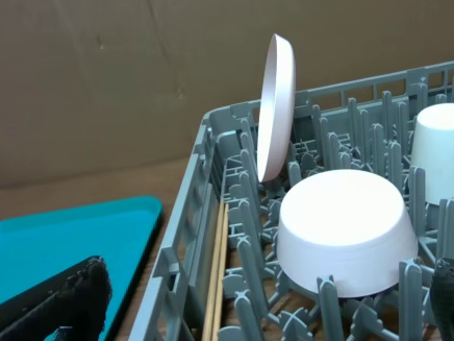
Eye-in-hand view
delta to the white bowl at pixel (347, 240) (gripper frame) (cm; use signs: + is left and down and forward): -5.4, 8.4, 11.8
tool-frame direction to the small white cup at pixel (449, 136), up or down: down
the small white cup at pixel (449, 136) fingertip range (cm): 27.5
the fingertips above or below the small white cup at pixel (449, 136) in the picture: below
